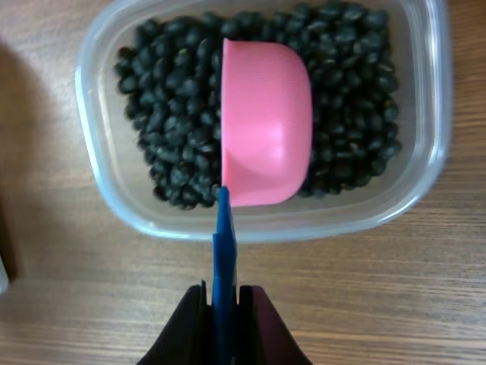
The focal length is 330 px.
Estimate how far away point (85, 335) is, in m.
0.294
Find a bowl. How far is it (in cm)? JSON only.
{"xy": [309, 218], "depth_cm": 15.0}
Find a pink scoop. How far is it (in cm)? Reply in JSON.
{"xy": [266, 102], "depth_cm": 11.8}
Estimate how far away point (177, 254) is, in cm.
25.0
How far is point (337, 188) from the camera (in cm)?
15.9
